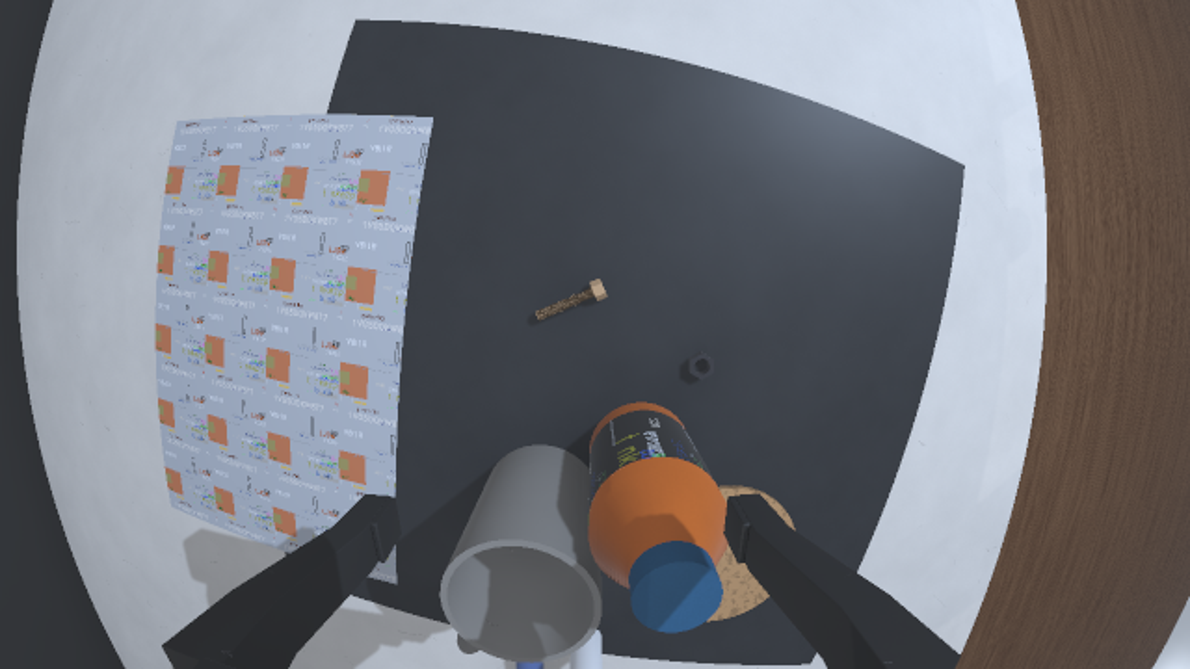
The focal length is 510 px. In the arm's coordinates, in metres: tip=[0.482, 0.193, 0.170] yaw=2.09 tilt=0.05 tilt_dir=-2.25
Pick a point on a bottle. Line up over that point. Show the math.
Bottle: pixel (655, 517)
Where the gripper would land: (574, 398)
Offset right in the picture ≈ 0.032 m
Offset up in the picture ≈ -0.013 m
Picture right, in the arm's axes = (cos(yaw), sin(yaw)) = (cos(2.09), sin(2.09)) = (-0.496, 0.868)
Picture up, in the arm's axes = (-sin(yaw), cos(yaw)) = (-0.868, -0.496)
Move = offset right × picture right + offset up × picture up = 0.032 × (-0.496, 0.868) + (-0.013) × (-0.868, -0.496) = (-0.005, 0.034) m
Target = tip + move = (0.482, 0.193) + (-0.005, 0.034) = (0.477, 0.227) m
Distance to move = √((-0.005)² + 0.034²) = 0.034 m
Lined up already (within 0.02 m)? 0.034 ≥ 0.02, so no
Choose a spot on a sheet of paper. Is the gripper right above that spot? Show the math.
Sheet of paper: pixel (285, 316)
Where the gripper would land: (574, 398)
Offset right in the picture ≈ -0.179 m
Offset up in the picture ≈ 0.047 m
Picture right, in the arm's axes = (cos(yaw), sin(yaw)) = (cos(2.09), sin(2.09)) = (-0.496, 0.868)
Picture up, in the arm's axes = (-sin(yaw), cos(yaw)) = (-0.868, -0.496)
Move = offset right × picture right + offset up × picture up = -0.179 × (-0.496, 0.868) + 0.047 × (-0.868, -0.496) = (0.048, -0.179) m
Target = tip + move = (0.482, 0.193) + (0.048, -0.179) = (0.530, 0.014) m
Distance to move = √(0.048² + (-0.179)²) = 0.185 m
Lined up (within 0.02 m)? 0.185 ≥ 0.02, so no
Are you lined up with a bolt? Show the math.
Bolt: pixel (573, 300)
Where the gripper would land: (574, 398)
Offset right in the picture ≈ 0.000 m
Offset up in the picture ≈ 0.055 m
Picture right, in the arm's axes = (cos(yaw), sin(yaw)) = (cos(2.09), sin(2.09)) = (-0.496, 0.868)
Picture up, in the arm's axes = (-sin(yaw), cos(yaw)) = (-0.868, -0.496)
Move = offset right × picture right + offset up × picture up = 0.000 × (-0.496, 0.868) + 0.055 × (-0.868, -0.496) = (-0.048, -0.027) m
Target = tip + move = (0.482, 0.193) + (-0.048, -0.027) = (0.434, 0.166) m
Distance to move = √((-0.048)² + (-0.027)²) = 0.055 m
Lined up (within 0.02 m)? 0.055 ≥ 0.02, so no
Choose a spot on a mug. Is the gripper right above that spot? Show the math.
Mug: pixel (521, 582)
Where the gripper would land: (574, 398)
Offset right in the picture ≈ -0.028 m
Offset up in the picture ≈ -0.090 m
Picture right, in the arm's axes = (cos(yaw), sin(yaw)) = (cos(2.09), sin(2.09)) = (-0.496, 0.868)
Picture up, in the arm's axes = (-sin(yaw), cos(yaw)) = (-0.868, -0.496)
Move = offset right × picture right + offset up × picture up = -0.028 × (-0.496, 0.868) + (-0.090) × (-0.868, -0.496) = (0.092, 0.020) m
Target = tip + move = (0.482, 0.193) + (0.092, 0.020) = (0.574, 0.213) m
Distance to move = √(0.092² + 0.020²) = 0.094 m
Lined up (within 0.02 m)? 0.094 ≥ 0.02, so no
